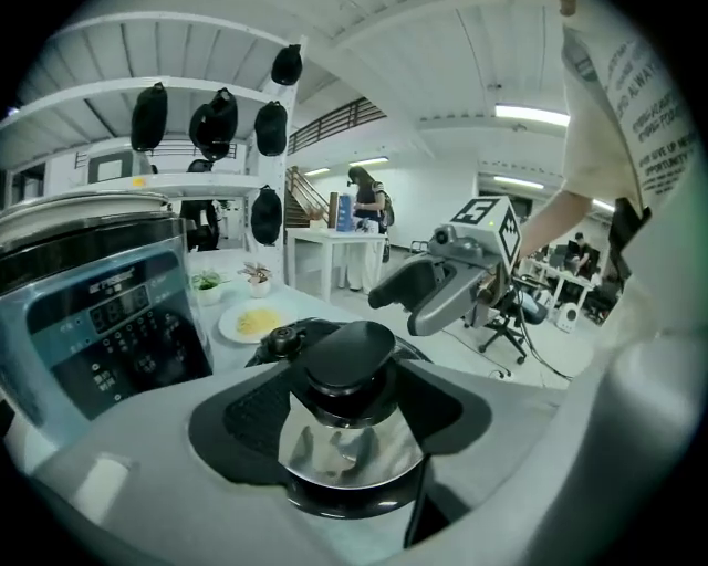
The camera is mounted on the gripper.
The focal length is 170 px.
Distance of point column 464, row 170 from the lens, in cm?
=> Approx. 303.8 centimeters.
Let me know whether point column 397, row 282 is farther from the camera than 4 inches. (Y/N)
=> Y.
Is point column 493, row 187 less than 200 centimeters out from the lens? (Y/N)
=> N.
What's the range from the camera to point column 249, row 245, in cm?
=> Approx. 112.6 centimeters.
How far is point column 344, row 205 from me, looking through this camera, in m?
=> Approx. 1.366 meters.
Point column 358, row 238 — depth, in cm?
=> Approx. 134.2 centimeters.
